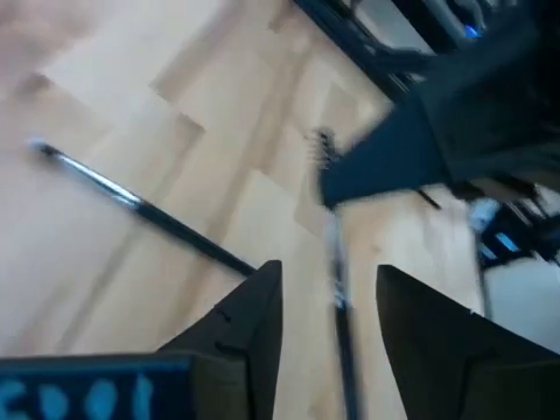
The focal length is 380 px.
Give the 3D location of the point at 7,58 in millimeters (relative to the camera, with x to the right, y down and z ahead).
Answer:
(-137, -76, 196)

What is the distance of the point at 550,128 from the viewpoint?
9.2 cm

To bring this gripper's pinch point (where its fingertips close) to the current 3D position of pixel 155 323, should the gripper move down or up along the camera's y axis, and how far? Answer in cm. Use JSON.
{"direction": "down", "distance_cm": 3.5}

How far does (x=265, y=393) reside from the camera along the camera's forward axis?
0.078 metres

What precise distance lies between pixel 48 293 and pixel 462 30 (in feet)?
2.846

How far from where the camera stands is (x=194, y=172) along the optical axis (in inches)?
9.42

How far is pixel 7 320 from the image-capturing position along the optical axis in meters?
0.150

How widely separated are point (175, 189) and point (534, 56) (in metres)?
0.185

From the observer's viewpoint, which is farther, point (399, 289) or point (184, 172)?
point (184, 172)

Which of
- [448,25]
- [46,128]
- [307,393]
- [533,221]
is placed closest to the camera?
[46,128]

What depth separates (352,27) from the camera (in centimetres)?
47.0

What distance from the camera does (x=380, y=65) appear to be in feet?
1.569

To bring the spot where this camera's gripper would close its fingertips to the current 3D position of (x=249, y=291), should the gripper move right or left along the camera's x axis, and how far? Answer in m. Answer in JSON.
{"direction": "left", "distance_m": 0.023}

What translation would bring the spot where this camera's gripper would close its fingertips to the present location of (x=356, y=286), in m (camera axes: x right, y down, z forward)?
(0.043, 0.039, 0.180)

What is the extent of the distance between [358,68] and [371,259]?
0.275 meters

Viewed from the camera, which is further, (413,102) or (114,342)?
(114,342)

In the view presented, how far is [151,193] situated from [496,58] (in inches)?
6.97

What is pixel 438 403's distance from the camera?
0.068 metres

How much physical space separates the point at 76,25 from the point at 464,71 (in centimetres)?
23.0

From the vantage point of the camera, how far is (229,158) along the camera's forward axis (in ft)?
0.866

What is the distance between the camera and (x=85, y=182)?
7.59 inches

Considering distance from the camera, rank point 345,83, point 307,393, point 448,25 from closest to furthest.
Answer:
1. point 307,393
2. point 345,83
3. point 448,25

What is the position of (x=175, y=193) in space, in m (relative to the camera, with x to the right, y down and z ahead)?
(-0.061, -0.010, 0.224)

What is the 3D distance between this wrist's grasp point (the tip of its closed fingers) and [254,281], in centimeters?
2.9

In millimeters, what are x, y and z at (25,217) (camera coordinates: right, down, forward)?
(-111, 3, 169)

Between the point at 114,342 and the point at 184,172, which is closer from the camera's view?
the point at 114,342

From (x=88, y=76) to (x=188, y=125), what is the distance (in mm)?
62
